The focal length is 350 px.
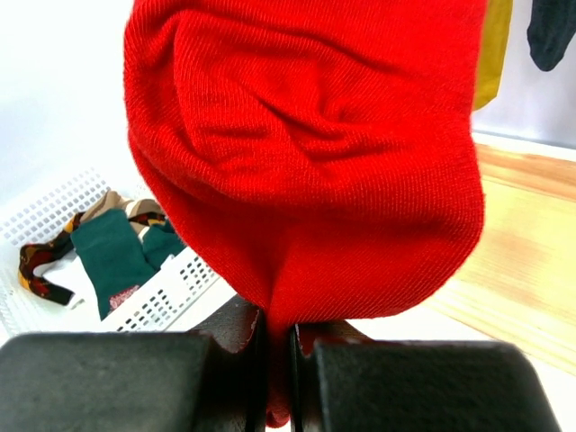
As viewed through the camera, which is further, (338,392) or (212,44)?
(212,44)

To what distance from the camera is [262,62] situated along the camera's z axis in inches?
2.94

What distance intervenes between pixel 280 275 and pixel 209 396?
0.055 meters

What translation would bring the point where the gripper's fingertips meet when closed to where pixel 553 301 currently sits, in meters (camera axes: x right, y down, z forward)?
(0.268, 0.062, 0.197)

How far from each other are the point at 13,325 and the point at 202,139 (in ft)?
1.394

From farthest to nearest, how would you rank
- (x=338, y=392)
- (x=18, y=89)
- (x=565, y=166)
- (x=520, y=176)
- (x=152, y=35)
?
(x=18, y=89)
(x=520, y=176)
(x=565, y=166)
(x=152, y=35)
(x=338, y=392)

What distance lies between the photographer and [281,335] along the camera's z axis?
82 mm

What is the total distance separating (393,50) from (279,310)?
0.063 metres

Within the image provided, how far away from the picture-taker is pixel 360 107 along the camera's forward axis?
0.247 ft

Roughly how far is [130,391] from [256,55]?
0.218ft

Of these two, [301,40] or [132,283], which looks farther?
[132,283]

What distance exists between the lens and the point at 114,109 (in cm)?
64.6

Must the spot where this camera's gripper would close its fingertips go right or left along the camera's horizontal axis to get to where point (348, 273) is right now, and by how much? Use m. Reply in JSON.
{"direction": "right", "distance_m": 0.018}

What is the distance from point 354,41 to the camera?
7.2cm

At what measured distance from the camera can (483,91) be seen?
1.304 feet

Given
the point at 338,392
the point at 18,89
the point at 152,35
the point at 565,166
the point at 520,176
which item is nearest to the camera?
the point at 338,392

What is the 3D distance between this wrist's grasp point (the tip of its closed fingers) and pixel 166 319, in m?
0.313

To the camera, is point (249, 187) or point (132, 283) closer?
point (249, 187)

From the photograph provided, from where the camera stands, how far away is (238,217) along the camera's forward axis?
3.41 inches

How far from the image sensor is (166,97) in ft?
0.246

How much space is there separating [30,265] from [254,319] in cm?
53.6

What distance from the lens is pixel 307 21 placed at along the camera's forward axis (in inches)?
2.82

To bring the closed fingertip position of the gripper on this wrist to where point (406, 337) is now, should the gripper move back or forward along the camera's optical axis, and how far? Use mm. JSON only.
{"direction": "forward", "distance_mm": 209}

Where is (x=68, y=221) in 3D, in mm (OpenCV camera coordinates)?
(-355, 5, 567)

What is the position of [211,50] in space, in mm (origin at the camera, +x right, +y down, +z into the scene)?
(-16, -35, 73)

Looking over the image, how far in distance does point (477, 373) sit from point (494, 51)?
437 millimetres

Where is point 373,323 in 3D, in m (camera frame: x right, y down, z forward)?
(0.091, 0.112, 0.377)
